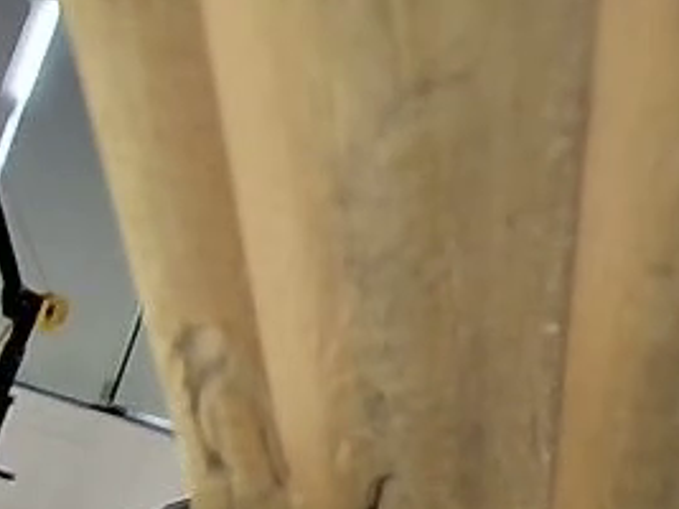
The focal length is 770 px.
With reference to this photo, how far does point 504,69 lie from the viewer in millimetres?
52

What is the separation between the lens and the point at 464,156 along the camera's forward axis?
0.174 feet

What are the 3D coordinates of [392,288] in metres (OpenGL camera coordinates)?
(0.004, -0.002, -0.055)

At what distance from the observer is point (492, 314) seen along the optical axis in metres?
0.054

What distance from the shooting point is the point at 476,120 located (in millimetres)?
53

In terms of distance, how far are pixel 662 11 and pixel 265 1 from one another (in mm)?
25

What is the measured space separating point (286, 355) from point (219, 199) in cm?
1.2

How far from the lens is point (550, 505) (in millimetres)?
55

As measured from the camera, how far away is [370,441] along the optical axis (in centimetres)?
5.7

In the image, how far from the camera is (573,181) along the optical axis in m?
0.052

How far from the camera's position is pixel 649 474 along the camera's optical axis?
0.054 m

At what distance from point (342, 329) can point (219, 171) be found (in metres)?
0.014

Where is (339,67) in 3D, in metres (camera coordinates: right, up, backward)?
(0.000, 0.012, -0.055)

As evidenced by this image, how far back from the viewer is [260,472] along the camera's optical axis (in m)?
0.061

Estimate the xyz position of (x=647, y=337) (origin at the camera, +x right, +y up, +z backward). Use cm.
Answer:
(2.2, -0.5, -5.2)
